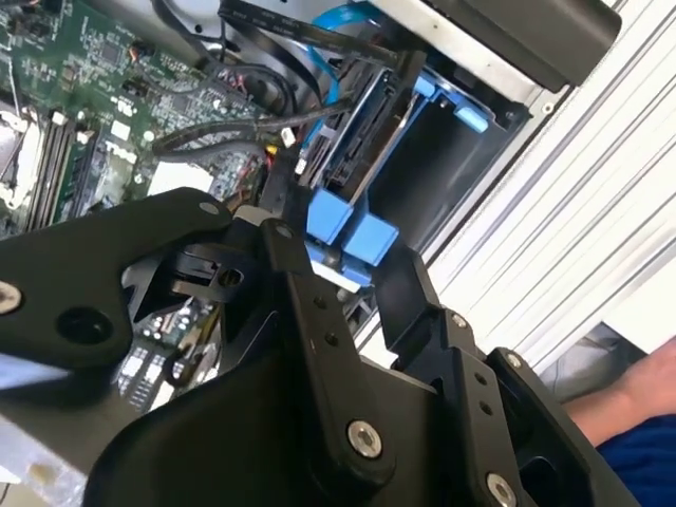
> Does the camera see the point at (245, 15) at a greater distance than the disk @ (364, 126)? (yes/no)
No.
> How far from the disk @ (364, 126) is the point at (643, 385) (cm)? Just the number.
63.9
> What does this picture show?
It shows a black robotic gripper held over the inside of an opened computer with a green circuit board, cables and blue plastic parts.
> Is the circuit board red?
No, the circuit board is green.
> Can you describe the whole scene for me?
A black mechanical gripper reaches over the open case of a computer, close to some bright blue plastic parts in a drive bay. A green circuit board and black cables fill the upper left, and pale ridged metal runs along the right. Part of a person's arm and some dark blue fabric show at the lower right.
> Give the depth of the point at (575, 260) relative to the camera. Report lengths in cm. Just the number.
41.0
> In terms of distance from the camera, by what margin does the point at (643, 385) exceed the point at (207, 39) (cm)? Just the number.
29.3
